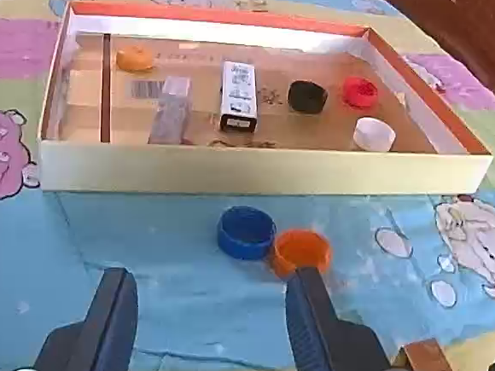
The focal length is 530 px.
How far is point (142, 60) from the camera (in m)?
0.404
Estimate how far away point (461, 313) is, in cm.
24.7
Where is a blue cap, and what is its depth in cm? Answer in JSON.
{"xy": [246, 229], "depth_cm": 27.2}
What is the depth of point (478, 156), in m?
0.325
